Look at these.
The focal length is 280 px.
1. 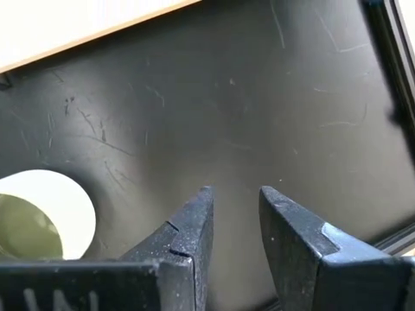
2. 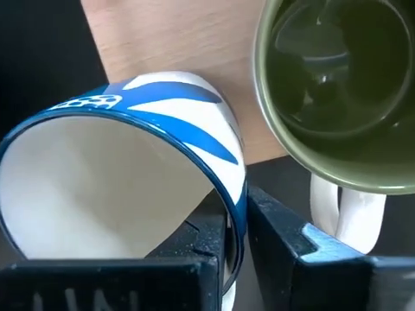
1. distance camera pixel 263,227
About 7.7 cm from the camera.
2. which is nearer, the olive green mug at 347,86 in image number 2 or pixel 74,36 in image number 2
the olive green mug at 347,86 in image number 2
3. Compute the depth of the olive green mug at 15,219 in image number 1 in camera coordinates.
27.8 cm or so.
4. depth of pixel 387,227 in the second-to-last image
35.1 cm.
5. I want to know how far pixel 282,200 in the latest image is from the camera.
I'd say 24.5 cm.
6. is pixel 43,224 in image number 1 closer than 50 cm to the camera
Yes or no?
yes
